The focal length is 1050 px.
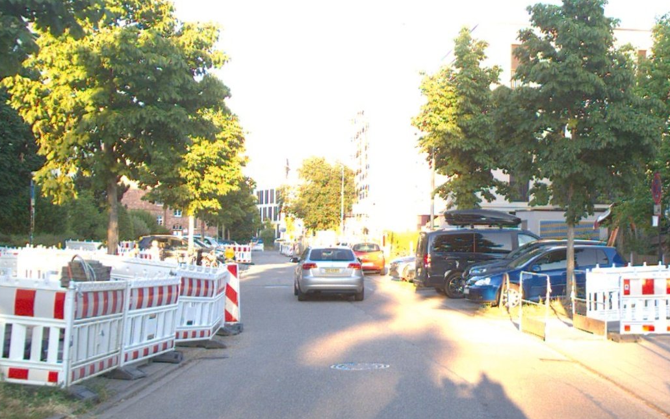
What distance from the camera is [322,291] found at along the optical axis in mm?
26922

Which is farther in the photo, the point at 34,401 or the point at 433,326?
the point at 433,326

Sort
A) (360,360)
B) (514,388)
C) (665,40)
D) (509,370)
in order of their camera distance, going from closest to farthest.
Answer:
(514,388) < (509,370) < (360,360) < (665,40)

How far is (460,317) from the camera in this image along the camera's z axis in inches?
889

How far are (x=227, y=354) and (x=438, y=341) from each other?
363cm

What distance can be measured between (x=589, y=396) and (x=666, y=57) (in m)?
22.7

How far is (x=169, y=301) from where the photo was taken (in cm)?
1422

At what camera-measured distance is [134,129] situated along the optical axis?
68.5ft

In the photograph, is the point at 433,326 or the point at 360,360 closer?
the point at 360,360

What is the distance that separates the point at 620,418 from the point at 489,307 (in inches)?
566

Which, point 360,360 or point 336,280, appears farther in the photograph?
point 336,280

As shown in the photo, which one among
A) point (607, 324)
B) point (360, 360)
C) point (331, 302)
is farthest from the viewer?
point (331, 302)

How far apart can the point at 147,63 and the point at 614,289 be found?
32.5ft

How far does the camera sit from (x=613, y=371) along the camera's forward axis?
13275 mm

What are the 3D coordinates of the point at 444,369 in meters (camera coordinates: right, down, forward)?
(1.40, 1.94, 13.30)

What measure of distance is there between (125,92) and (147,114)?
1.06m

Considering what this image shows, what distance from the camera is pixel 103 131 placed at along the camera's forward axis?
23544 mm

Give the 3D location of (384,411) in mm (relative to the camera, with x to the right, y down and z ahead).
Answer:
(461, 1792, 9719)

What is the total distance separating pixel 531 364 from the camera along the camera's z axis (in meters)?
14.1

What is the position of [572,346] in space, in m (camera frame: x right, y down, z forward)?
(3.78, 2.08, 16.46)

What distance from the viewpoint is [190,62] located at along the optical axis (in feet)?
75.4

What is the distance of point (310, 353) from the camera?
1522cm

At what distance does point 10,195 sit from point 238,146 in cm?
955
